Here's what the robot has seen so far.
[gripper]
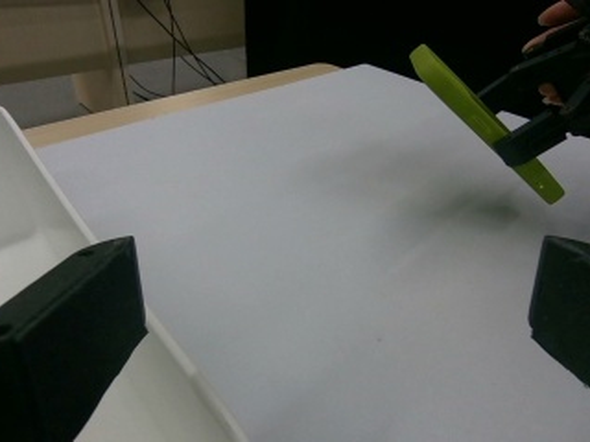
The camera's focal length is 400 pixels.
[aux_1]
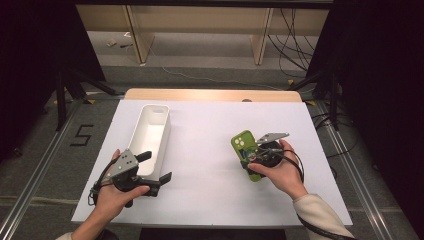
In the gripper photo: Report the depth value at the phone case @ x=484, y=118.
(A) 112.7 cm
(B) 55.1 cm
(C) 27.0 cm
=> (C) 27.0 cm
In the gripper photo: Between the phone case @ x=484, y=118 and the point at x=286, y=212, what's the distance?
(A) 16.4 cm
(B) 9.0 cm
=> (A) 16.4 cm
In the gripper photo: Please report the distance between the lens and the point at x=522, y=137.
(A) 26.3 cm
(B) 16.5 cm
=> (A) 26.3 cm
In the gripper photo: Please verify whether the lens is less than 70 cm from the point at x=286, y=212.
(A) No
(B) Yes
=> (B) Yes
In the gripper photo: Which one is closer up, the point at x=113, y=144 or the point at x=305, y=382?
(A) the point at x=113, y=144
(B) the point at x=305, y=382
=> (B) the point at x=305, y=382
